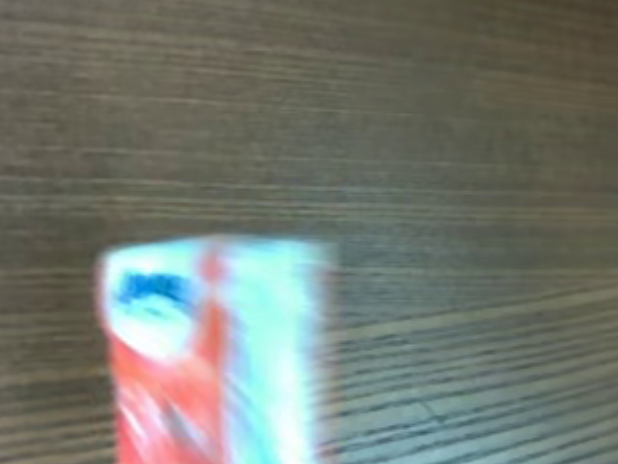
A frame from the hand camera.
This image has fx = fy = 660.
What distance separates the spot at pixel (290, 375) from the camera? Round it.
0.22 m
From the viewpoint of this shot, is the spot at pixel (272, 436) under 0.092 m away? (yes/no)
no
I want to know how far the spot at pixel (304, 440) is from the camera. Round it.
0.22 m
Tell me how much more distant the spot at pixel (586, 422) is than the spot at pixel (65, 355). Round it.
0.09 m
